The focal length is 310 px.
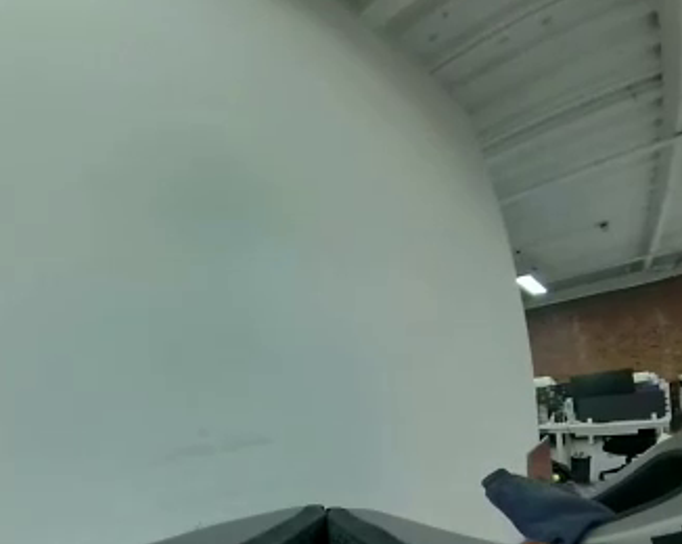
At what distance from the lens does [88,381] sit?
0.234m

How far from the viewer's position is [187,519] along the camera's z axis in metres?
0.238

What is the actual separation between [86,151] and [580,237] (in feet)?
14.297

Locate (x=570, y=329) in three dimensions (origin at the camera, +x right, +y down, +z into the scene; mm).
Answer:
(3722, 750, 4506)

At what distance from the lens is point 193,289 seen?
1.139ft

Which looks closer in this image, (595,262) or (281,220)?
(281,220)

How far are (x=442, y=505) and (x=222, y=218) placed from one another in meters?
0.694

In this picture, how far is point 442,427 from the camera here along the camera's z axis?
0.620 meters

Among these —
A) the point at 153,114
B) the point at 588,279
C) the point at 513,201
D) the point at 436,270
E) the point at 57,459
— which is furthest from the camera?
the point at 588,279

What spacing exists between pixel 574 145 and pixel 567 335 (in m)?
3.666

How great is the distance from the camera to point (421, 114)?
3.813ft

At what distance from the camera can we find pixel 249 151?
0.485 metres

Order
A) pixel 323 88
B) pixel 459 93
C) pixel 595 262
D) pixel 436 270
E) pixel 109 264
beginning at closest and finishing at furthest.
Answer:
pixel 109 264 → pixel 323 88 → pixel 436 270 → pixel 459 93 → pixel 595 262

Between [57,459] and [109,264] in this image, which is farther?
[109,264]

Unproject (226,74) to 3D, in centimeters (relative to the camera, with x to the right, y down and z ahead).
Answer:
(-18.6, -34.9, 50.9)

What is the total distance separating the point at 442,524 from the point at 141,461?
624 millimetres

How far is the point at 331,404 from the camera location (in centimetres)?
42.9

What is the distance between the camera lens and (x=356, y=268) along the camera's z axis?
573 mm

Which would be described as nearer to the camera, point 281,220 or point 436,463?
point 281,220

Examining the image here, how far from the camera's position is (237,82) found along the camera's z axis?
0.520 m

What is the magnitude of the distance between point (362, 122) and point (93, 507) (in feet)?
2.900

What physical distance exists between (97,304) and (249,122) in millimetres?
376

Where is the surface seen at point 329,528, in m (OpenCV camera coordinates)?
(-0.003, 0.081, 0.079)
